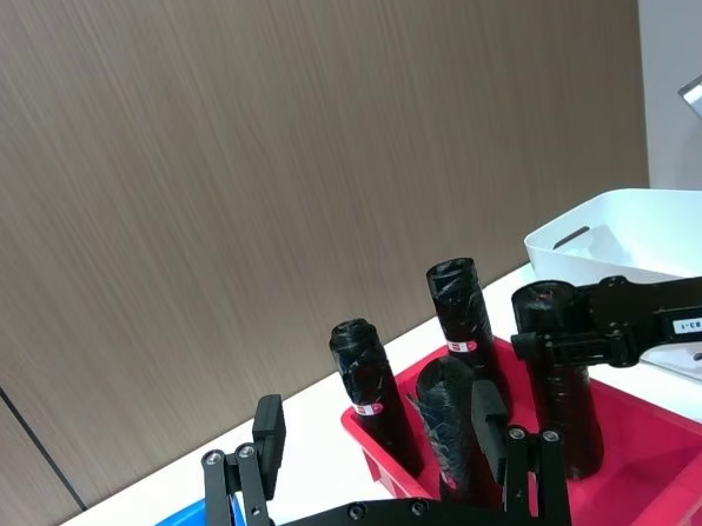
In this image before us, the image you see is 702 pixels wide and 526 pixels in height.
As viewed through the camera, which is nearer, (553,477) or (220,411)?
(553,477)

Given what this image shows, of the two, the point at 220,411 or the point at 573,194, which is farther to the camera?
the point at 573,194

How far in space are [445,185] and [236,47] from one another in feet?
1.070

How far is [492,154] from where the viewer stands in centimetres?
67.8

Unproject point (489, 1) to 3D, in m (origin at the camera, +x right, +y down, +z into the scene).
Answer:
(0.190, -0.359, 0.620)

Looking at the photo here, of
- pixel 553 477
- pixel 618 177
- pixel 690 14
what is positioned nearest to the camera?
pixel 553 477

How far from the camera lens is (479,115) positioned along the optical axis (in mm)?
652

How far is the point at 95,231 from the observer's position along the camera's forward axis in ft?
1.568

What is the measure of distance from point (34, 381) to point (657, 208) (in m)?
0.750

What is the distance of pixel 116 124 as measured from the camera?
46.5 cm

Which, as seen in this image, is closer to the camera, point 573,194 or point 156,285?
point 156,285

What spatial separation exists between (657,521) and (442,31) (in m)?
0.567

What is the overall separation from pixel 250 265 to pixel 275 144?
5.73 inches

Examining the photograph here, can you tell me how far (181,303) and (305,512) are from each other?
257 mm

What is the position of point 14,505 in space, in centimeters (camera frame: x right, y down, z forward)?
(-35.2, 25.4, 49.6)

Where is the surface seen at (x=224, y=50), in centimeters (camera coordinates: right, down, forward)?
(-13.6, -22.9, 49.3)

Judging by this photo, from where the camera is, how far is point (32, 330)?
471 mm

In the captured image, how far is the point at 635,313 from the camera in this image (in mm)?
297

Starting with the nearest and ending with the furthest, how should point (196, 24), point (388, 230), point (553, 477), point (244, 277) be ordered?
point (553, 477) < point (196, 24) < point (244, 277) < point (388, 230)

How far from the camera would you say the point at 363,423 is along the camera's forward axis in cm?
40.5

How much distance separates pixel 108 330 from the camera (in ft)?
1.647

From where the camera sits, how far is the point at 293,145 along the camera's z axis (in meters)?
0.548

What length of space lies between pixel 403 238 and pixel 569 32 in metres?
0.418
